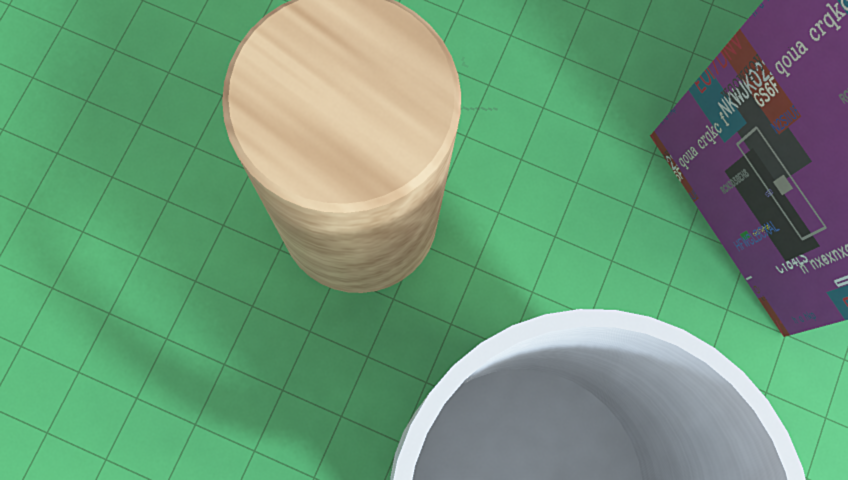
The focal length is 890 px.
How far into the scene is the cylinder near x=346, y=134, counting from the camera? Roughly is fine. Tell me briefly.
16 cm, roughly.
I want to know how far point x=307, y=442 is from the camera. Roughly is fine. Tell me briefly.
About 24 cm.
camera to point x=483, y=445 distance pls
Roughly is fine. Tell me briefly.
Approximately 23 cm.
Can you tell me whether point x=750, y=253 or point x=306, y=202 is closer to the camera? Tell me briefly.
Looks like point x=306, y=202.
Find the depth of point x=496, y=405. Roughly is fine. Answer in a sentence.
I'd say 24 cm.
